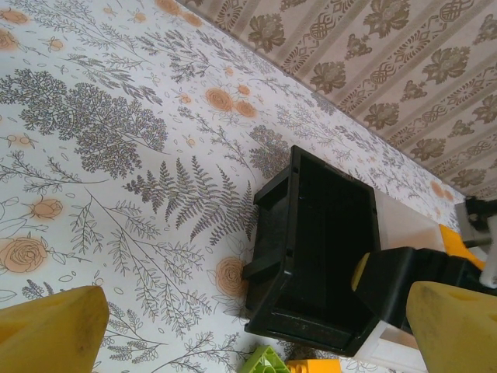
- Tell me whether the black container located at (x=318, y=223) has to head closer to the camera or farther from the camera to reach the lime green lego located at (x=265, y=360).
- closer
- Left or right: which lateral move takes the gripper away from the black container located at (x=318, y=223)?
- left
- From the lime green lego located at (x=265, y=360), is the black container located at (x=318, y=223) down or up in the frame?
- up
